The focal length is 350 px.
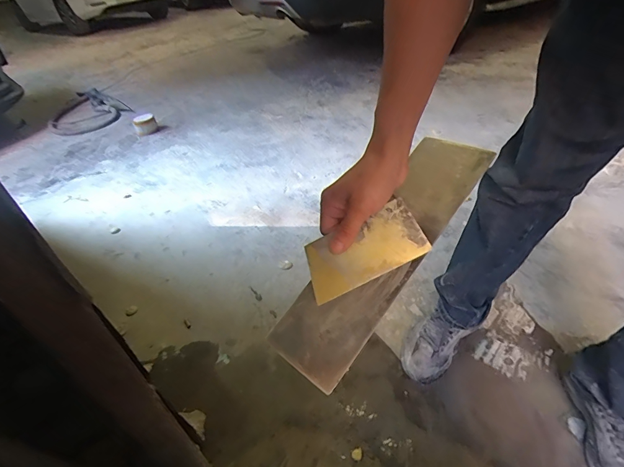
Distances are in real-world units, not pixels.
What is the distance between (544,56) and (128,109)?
2.553 metres

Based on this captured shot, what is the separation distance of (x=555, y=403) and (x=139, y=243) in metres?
1.304

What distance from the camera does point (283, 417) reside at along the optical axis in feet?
2.483

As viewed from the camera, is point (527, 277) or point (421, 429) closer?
point (421, 429)

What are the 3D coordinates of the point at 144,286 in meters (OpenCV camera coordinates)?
(-0.524, 0.166, 1.108)

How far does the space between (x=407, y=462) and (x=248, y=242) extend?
0.795m

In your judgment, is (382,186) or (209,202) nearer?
(382,186)

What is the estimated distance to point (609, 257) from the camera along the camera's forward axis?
3.319 feet

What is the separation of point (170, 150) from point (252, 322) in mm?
1284

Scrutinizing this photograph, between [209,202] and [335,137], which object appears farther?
[335,137]

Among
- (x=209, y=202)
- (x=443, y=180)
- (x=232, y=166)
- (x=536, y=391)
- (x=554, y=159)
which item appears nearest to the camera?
(x=443, y=180)

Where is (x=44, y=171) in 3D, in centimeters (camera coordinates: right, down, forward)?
(-143.8, -33.2, 189.9)

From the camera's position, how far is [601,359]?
60.9cm

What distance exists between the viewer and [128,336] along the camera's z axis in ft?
3.144

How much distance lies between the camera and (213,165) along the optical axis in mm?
1740

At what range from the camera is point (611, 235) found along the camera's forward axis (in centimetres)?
107.4

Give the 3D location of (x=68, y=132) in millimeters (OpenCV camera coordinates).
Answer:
(-1522, -630, 2210)

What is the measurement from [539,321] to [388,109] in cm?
76.5

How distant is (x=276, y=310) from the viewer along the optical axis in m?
0.965

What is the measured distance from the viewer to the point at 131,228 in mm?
1369

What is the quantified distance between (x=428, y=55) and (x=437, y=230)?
0.620 ft

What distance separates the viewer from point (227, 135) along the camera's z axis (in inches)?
76.50

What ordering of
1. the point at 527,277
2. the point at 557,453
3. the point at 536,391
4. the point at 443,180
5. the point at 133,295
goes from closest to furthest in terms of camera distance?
the point at 443,180 → the point at 557,453 → the point at 536,391 → the point at 527,277 → the point at 133,295
